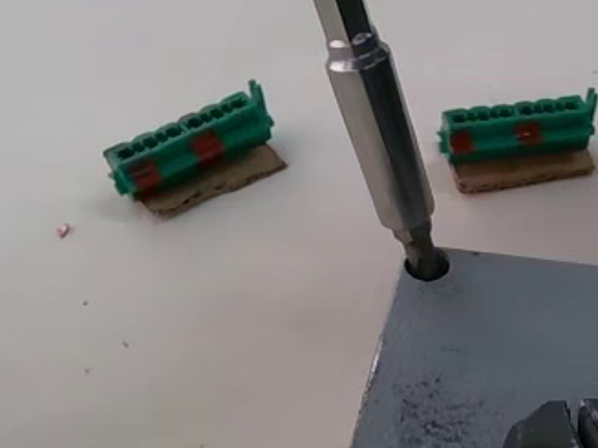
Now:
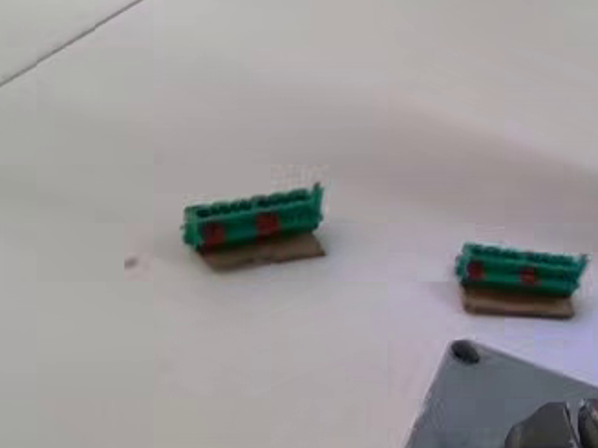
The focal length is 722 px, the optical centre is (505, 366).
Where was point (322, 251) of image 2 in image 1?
[282, 162]
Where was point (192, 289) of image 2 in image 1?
[136, 247]
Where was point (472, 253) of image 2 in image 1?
[453, 122]
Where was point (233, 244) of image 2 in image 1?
[173, 180]
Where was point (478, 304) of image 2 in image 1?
[475, 182]
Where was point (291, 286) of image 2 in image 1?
[250, 214]
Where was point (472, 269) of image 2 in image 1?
[457, 142]
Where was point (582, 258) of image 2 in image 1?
[590, 94]
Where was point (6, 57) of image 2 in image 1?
out of view
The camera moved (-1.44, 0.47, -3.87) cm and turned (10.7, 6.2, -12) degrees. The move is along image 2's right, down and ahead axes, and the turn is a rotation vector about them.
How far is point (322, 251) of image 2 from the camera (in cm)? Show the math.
In image 1: (282, 162)
Lens distortion: small
Corrected for the turn = (282, 162) rotated by (-10.7, -6.2, 12) degrees = (239, 247)
Disparity in x = 239 − 322 = -83 px
Pixels from centre = 239 − 505 = -266 px
Depth = (focal length × move right − pixels from centre × move ahead) ÷ disparity = (722 × (-1.44) − (-266) × (-3.87)) ÷ (-83) = (-1039.68 − 1029.42) ÷ (-83) = -2069.1 ÷ (-83) = 24.9 cm
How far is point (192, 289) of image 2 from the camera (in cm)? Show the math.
In image 1: (136, 247)
Lens distortion: small
Corrected for the turn = (136, 247) rotated by (-10.7, -6.2, 12) degrees = (63, 294)
Disparity in x = 63 − 192 = -129 px
Pixels from centre = 63 − 505 = -442 px
Depth = (focal length × move right − pixels from centre × move ahead) ÷ disparity = (722 × (-1.44) − (-442) × (-3.87)) ÷ (-129) = (-1039.68 − 1710.54) ÷ (-129) = -2750.22 ÷ (-129) = 21.3 cm
